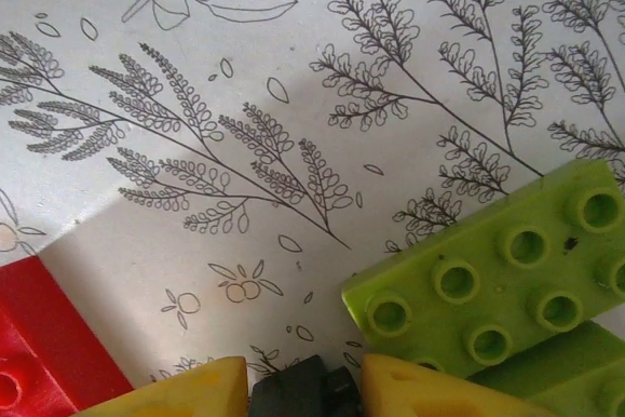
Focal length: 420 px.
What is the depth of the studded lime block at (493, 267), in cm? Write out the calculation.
Actual size ≈ 3.2 cm
Endpoints: (468, 217), (532, 345)
Size in pixels = sqrt((532 - 468)^2 + (345 - 217)^2) = 143 px
Depth = focal length * actual size / size in pixels = 420 * 3.2 / 143 = 9.4 cm
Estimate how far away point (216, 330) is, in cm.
10.9
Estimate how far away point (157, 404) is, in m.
0.07
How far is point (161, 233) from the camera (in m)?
0.11
